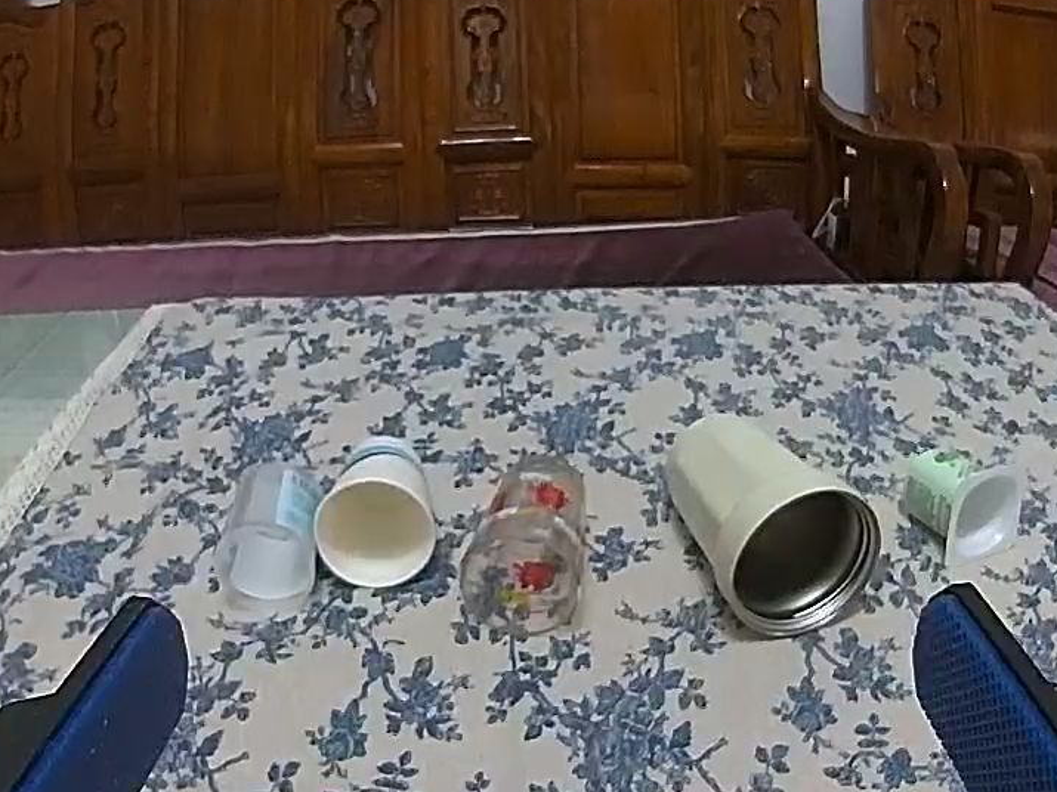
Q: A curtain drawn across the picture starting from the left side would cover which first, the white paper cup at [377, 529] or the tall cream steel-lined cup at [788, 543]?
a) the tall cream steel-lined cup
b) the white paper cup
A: b
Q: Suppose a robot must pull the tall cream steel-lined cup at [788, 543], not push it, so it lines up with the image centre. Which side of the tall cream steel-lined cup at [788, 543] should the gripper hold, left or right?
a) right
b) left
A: b
